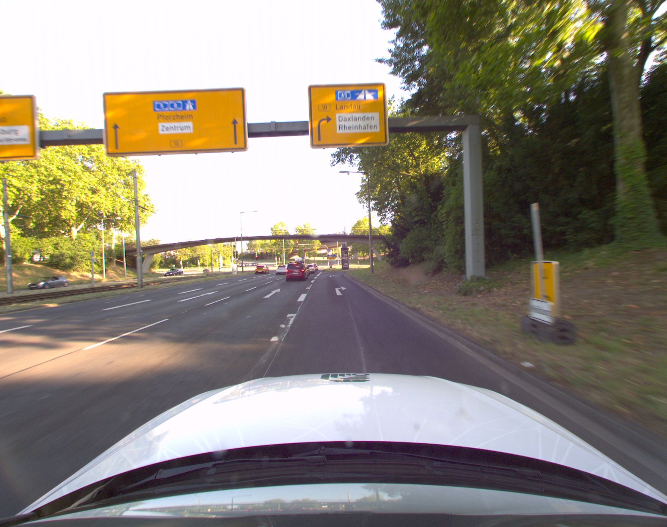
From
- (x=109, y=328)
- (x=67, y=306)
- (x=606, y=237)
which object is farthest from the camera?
(x=67, y=306)

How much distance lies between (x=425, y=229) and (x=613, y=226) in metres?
11.6

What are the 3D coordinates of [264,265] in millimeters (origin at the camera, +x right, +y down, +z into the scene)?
(-11010, 333, 47822)

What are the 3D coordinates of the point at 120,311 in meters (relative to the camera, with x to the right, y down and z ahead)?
(-7.94, 1.77, 11.37)

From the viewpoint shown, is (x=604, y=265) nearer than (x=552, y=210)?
Yes

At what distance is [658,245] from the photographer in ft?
22.1

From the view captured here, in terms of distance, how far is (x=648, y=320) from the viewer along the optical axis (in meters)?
4.48

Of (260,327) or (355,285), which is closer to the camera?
(260,327)

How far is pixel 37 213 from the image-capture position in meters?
44.5

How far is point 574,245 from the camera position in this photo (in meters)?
8.88

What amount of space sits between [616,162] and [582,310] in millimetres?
4391

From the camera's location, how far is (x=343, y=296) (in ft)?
44.0

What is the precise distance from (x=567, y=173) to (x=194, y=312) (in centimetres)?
1387

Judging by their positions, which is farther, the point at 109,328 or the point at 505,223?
the point at 505,223

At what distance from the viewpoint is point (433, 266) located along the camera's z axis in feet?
51.1

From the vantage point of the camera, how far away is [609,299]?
18.7 feet

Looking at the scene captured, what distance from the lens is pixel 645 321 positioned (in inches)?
176

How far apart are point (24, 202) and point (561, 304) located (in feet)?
186

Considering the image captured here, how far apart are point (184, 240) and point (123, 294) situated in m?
43.4

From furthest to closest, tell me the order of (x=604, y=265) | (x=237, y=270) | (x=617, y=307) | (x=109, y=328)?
(x=237, y=270), (x=109, y=328), (x=604, y=265), (x=617, y=307)

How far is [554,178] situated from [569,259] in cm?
334

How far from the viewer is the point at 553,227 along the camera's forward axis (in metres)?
9.92

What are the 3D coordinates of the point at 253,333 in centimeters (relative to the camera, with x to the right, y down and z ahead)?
(-180, 155, 675)
